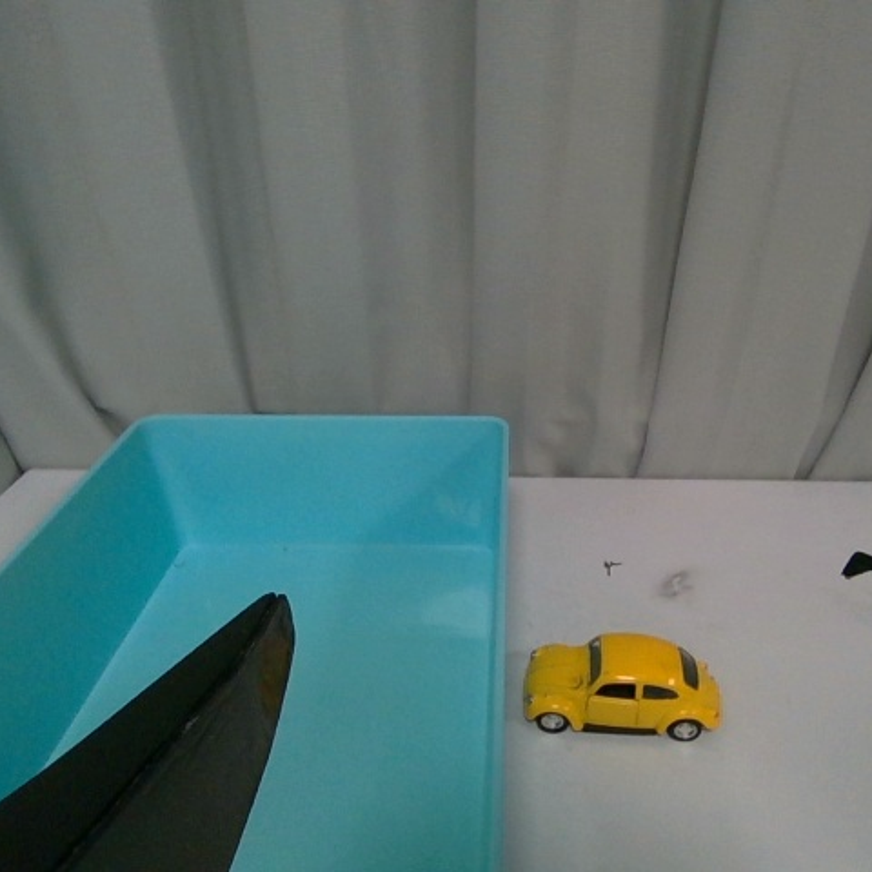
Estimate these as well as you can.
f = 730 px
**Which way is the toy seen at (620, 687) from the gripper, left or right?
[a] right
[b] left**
[a]

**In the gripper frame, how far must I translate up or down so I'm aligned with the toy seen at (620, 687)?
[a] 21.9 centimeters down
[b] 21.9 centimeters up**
[a]

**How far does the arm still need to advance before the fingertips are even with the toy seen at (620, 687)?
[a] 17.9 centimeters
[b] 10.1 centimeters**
[a]

